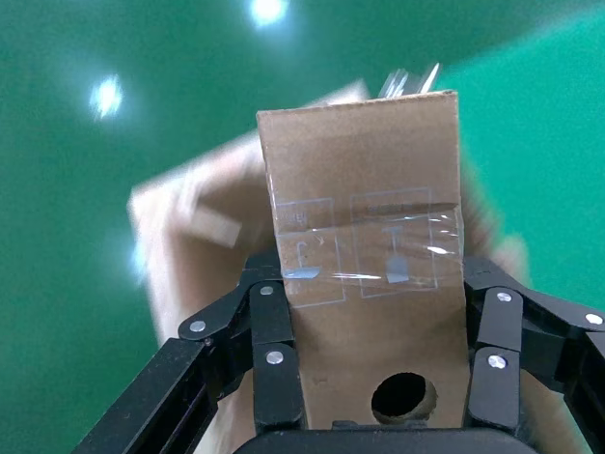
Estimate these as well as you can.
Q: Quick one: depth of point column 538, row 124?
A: Roughly 549 mm from the viewpoint.
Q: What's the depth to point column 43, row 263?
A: It's roughly 750 mm from the lens.
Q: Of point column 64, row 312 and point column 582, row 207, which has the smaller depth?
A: Point column 582, row 207 sits closer.
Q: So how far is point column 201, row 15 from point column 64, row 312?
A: I get 563 mm.
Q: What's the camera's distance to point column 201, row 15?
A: 752 mm from the camera.
